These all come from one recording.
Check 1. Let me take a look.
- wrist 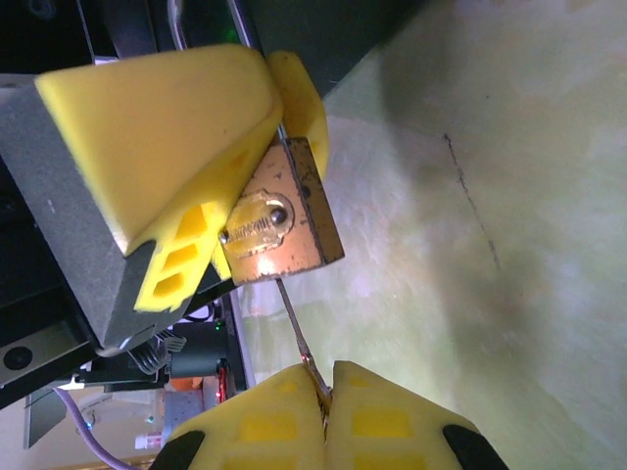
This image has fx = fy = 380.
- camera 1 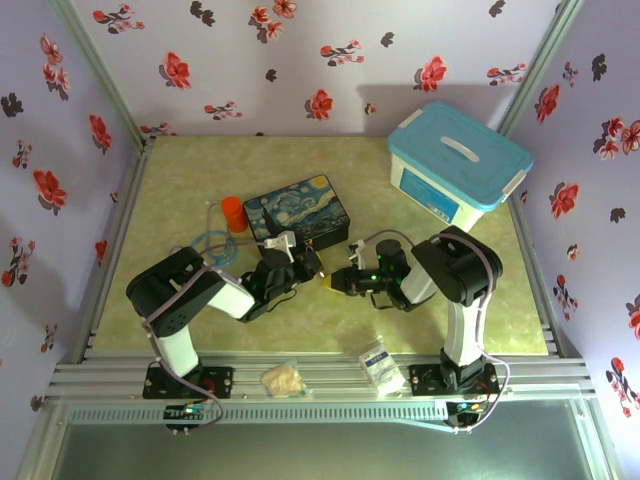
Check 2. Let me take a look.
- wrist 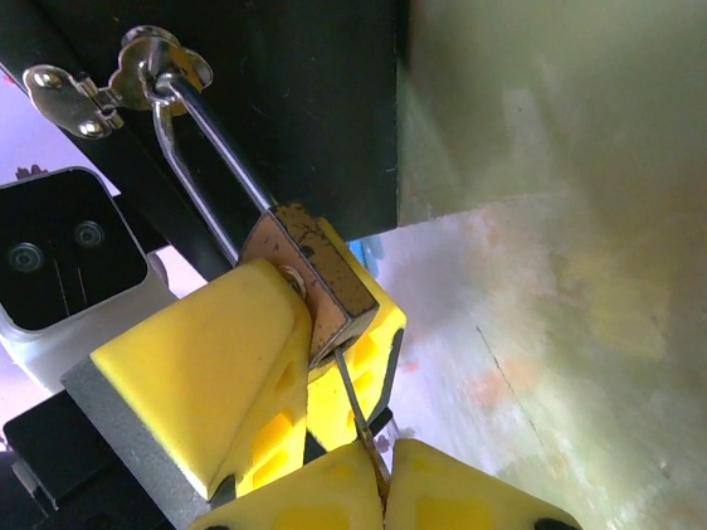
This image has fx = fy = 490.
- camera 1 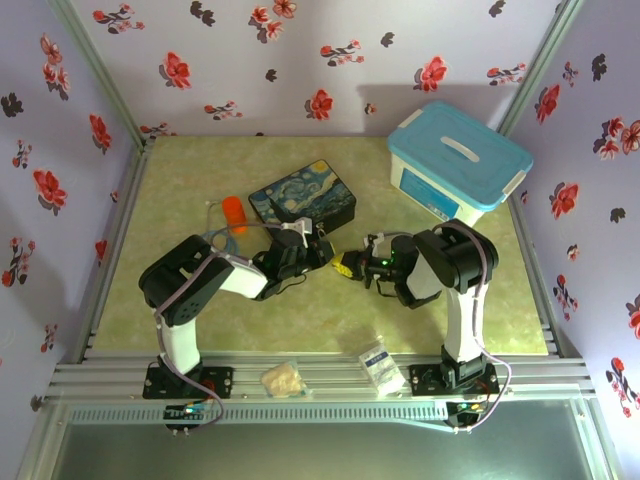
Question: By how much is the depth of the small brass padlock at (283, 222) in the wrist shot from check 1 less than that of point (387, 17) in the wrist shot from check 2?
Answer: 1.6 inches.

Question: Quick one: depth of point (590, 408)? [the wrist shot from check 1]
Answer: About 2.4 inches.

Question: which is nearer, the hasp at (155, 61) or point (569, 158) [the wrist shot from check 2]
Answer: Point (569, 158).

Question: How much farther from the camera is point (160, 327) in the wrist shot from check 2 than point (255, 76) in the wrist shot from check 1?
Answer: 0.8 inches.

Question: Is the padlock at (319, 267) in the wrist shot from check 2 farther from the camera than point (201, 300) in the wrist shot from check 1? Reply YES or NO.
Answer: NO.

